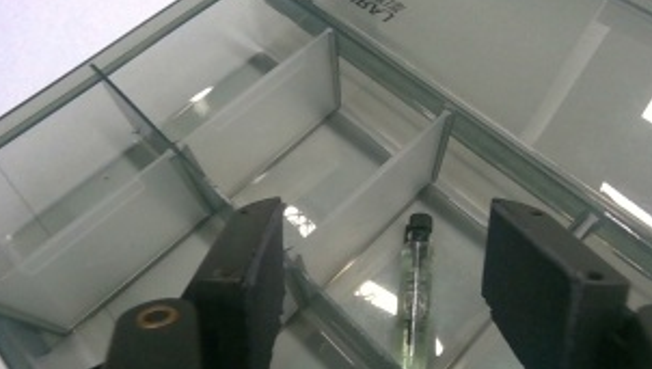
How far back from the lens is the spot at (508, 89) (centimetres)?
Approximately 18.9 cm.
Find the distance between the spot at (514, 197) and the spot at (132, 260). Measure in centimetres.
Approximately 13.3 cm.
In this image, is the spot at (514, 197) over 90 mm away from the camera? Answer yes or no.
Yes.
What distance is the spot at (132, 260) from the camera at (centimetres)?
Approximately 15.3 cm.
